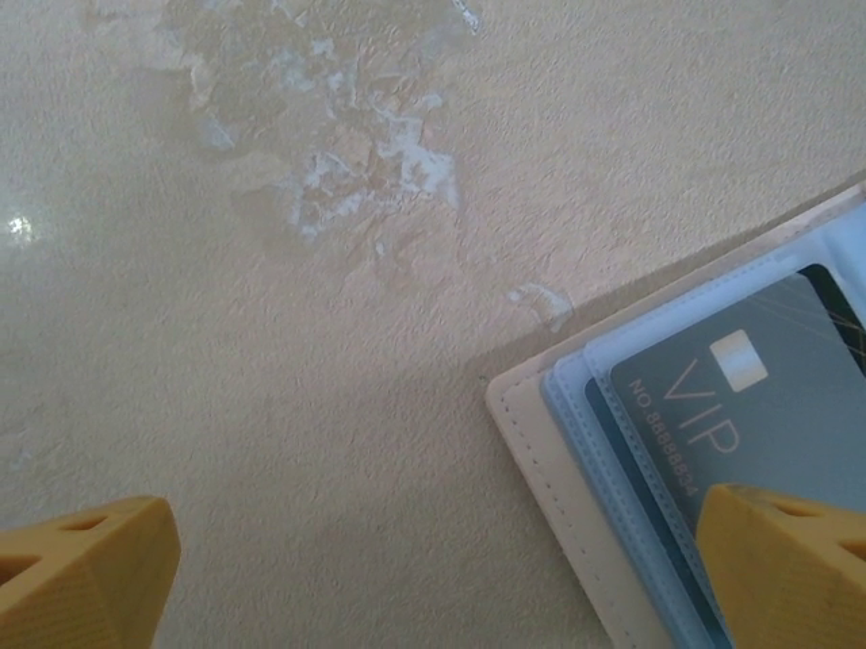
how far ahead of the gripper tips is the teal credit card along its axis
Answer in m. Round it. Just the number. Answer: 0.02
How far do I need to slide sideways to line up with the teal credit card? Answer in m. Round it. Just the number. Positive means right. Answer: +0.06
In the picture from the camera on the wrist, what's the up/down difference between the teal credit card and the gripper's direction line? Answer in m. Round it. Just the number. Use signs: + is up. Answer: +0.01
